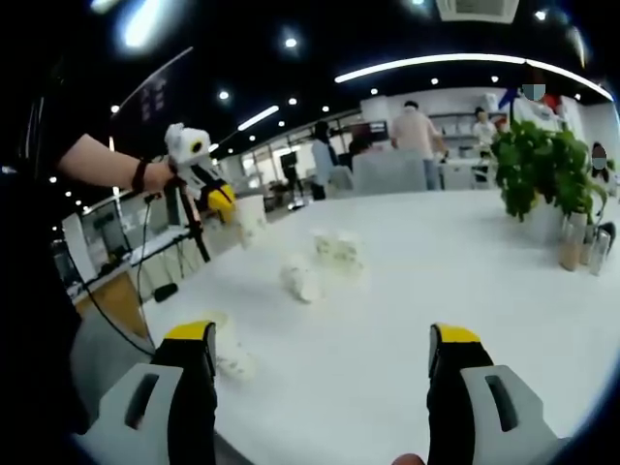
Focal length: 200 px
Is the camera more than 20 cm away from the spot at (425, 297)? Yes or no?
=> Yes
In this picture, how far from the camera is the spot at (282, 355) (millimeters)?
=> 262 mm
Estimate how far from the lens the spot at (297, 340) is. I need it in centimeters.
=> 28.5 cm
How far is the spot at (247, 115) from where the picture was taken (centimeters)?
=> 416.4 cm
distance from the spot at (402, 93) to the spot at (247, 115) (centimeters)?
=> 383.8 cm
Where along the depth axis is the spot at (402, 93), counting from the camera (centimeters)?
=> 387.5 cm
